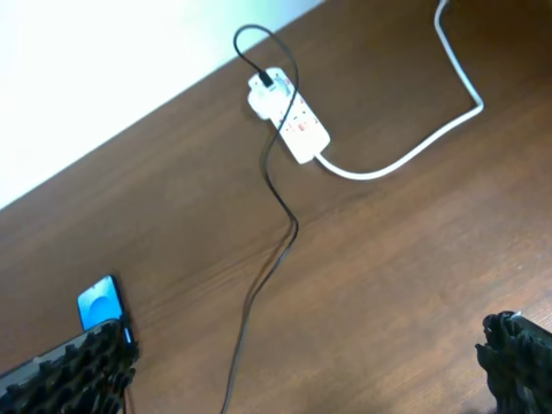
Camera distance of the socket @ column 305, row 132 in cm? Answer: 60.1
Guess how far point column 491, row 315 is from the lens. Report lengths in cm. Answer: 42.7
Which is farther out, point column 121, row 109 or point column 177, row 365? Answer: point column 121, row 109
